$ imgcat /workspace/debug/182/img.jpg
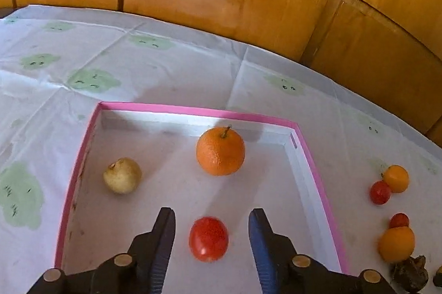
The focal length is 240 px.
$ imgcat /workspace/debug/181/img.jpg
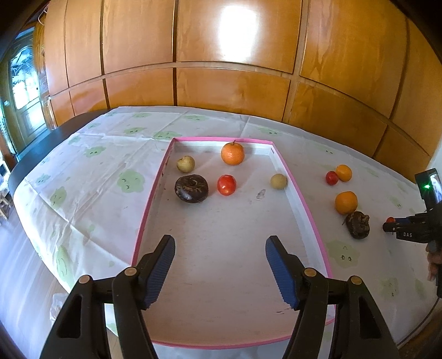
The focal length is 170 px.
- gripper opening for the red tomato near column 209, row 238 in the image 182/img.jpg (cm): 2.6
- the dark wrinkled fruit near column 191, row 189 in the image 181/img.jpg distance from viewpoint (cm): 20.0
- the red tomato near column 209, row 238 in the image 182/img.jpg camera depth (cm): 14.2
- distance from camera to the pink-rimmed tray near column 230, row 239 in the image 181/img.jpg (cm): 18.6
